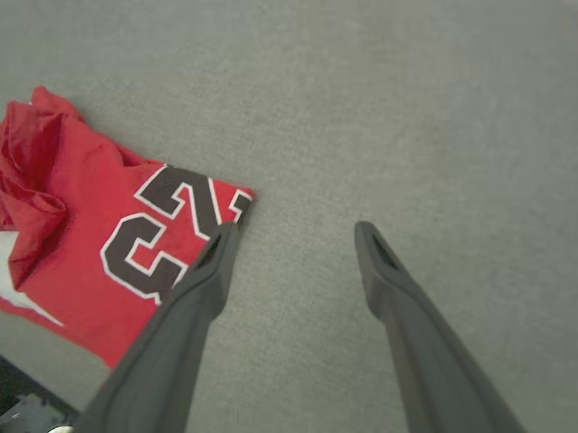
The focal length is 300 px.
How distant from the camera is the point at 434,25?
26.0cm

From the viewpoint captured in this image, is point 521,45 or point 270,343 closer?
point 270,343

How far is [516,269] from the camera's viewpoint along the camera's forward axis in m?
0.195

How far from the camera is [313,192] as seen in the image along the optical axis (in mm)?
218

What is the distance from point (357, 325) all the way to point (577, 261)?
158 millimetres

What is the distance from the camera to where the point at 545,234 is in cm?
19.9

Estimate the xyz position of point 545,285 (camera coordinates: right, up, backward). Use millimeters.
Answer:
(172, -46, -192)

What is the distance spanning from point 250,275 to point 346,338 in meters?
0.078

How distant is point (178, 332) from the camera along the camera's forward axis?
0.067m

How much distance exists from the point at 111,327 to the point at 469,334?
0.764ft

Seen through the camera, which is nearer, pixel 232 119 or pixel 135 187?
pixel 135 187

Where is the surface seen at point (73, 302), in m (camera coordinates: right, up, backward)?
(-0.145, -0.057, -0.195)

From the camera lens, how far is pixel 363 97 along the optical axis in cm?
23.7

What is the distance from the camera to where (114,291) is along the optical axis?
0.612 ft

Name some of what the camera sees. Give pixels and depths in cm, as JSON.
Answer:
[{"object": "garment", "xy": [88, 235], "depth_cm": 19.6}]

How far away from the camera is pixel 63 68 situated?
10.94 inches

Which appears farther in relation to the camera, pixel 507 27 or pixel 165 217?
pixel 507 27

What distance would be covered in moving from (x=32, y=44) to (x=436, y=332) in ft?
1.419
